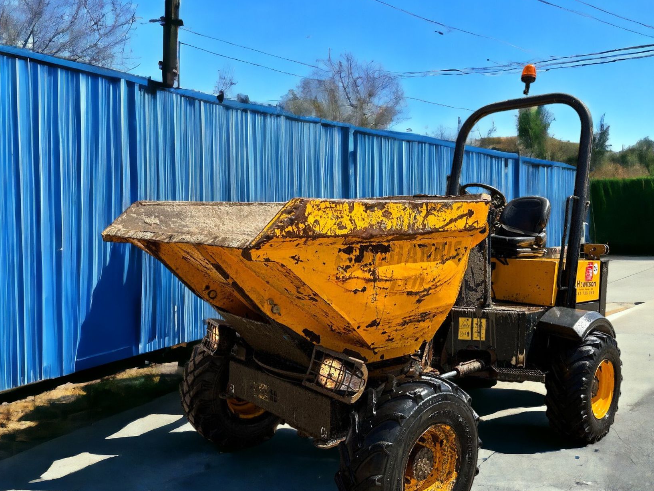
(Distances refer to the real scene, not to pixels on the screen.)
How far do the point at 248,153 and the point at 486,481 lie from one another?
4123mm

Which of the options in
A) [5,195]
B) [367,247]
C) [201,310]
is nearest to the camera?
[367,247]

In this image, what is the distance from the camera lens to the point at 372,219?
9.03 feet

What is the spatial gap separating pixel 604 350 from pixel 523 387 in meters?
1.70

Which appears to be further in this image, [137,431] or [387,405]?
[137,431]

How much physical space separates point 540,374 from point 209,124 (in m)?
3.93

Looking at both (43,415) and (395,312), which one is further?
(43,415)

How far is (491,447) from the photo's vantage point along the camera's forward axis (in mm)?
4490

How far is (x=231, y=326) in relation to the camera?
12.5ft

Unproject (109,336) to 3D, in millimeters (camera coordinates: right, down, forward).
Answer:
(-1902, 800, 5420)

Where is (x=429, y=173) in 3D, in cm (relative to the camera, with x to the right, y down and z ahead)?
(160, -112, 959)

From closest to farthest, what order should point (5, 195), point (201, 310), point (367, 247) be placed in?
point (367, 247)
point (5, 195)
point (201, 310)

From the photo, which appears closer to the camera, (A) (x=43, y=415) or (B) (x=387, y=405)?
(B) (x=387, y=405)

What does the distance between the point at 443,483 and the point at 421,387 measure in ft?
1.92

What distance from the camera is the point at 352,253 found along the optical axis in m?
2.81

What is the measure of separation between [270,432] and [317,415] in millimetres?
1468

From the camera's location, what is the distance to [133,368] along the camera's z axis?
6.37 meters

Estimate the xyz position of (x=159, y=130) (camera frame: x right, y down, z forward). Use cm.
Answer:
(-155, -107, 577)

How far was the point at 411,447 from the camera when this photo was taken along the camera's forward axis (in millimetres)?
3078

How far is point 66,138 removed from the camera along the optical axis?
4.95m

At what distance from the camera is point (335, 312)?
2931 millimetres

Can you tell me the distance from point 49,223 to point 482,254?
3.30m

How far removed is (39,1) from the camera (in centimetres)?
1591
